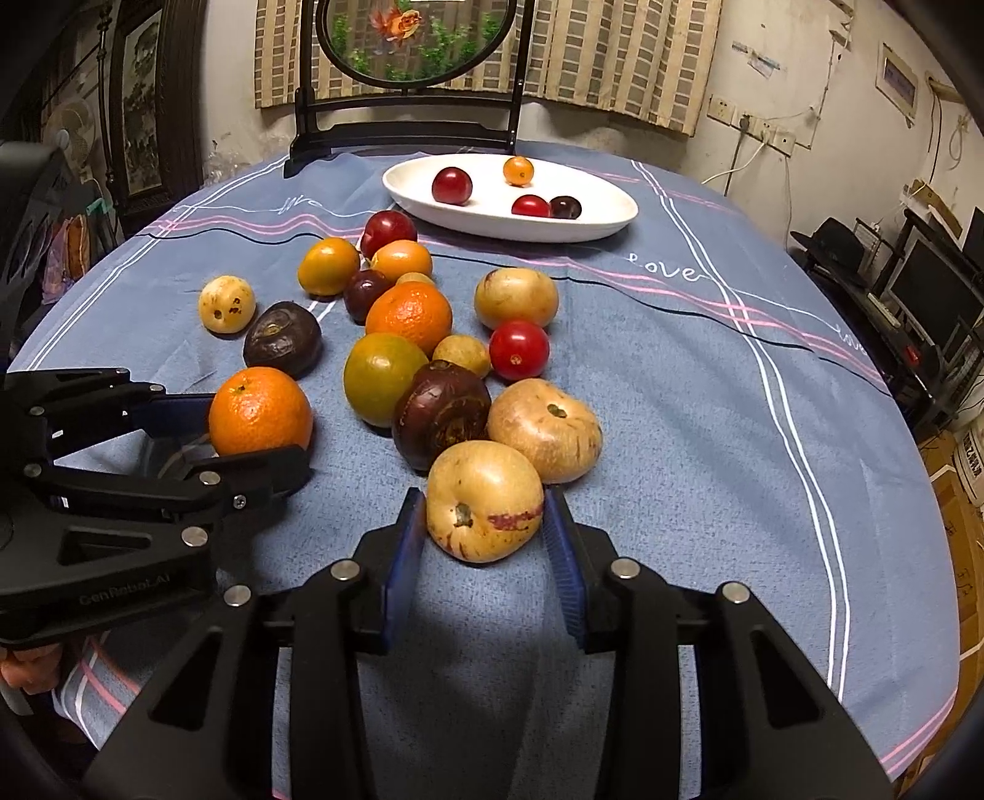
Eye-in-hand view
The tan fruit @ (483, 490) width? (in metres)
Roughly 0.037 m.
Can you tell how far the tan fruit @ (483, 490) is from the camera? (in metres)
Roughly 0.111 m.
